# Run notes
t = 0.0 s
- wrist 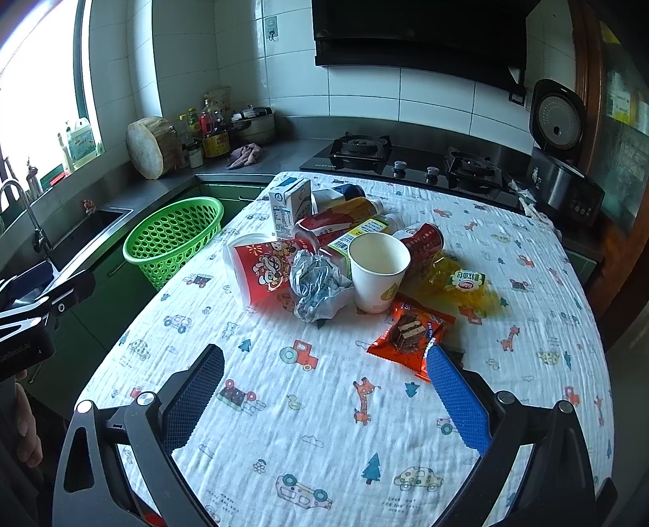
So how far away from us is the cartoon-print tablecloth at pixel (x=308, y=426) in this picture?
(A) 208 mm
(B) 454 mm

(A) 208 mm

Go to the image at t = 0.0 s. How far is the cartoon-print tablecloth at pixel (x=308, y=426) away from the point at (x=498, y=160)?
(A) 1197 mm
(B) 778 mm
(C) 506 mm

(A) 1197 mm

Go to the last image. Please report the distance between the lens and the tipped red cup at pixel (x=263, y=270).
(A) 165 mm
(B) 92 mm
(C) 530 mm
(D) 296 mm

(D) 296 mm

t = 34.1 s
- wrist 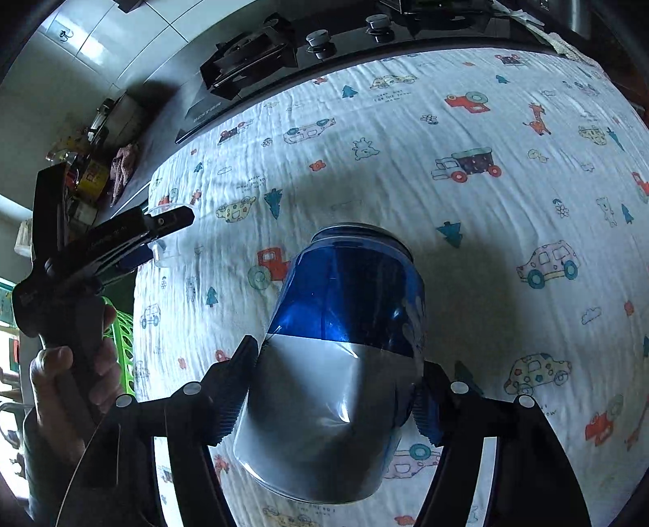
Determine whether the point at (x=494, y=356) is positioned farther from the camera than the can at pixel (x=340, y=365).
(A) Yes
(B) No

(A) Yes

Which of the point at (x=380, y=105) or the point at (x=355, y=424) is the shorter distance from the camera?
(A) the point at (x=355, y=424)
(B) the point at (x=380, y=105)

(A) the point at (x=355, y=424)

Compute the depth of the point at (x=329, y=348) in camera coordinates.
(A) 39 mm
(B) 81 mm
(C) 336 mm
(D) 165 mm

(B) 81 mm

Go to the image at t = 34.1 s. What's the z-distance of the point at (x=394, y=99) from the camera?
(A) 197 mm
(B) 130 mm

(A) 197 mm

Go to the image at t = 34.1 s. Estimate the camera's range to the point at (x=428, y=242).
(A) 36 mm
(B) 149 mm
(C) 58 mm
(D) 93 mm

(B) 149 mm

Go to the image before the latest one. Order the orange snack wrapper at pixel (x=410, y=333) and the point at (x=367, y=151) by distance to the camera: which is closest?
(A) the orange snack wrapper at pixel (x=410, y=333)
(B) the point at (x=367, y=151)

(A) the orange snack wrapper at pixel (x=410, y=333)

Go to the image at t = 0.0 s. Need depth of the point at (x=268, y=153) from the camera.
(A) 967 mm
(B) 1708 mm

(A) 967 mm

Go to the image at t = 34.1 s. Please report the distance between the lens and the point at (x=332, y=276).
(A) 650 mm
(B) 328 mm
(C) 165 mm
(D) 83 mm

(D) 83 mm

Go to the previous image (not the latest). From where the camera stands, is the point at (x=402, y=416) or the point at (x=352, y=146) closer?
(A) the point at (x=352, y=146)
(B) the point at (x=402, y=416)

(B) the point at (x=402, y=416)

